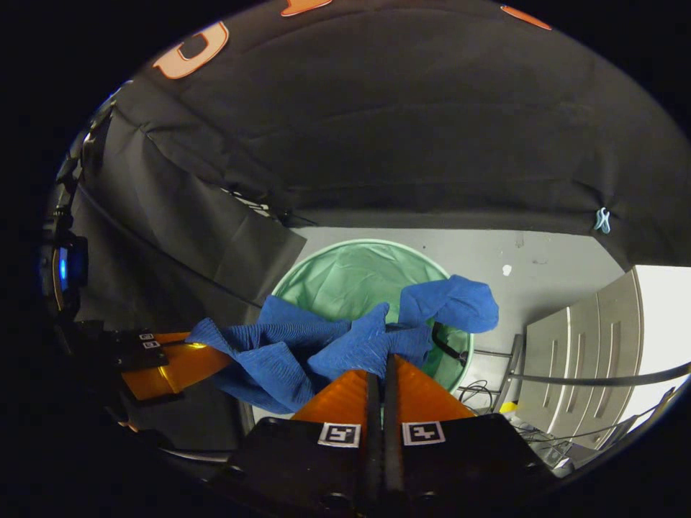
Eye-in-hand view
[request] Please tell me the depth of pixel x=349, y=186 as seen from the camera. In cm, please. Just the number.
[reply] 83.1
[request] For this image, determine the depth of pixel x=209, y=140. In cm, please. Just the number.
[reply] 65.9
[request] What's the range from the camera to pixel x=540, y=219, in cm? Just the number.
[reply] 66.8
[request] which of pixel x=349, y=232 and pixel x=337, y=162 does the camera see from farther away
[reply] pixel x=349, y=232
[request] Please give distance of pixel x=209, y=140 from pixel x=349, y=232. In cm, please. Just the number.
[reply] 81.3
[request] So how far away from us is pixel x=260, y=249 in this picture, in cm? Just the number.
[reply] 113.6
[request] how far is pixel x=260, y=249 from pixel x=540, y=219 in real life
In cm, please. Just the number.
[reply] 132.0
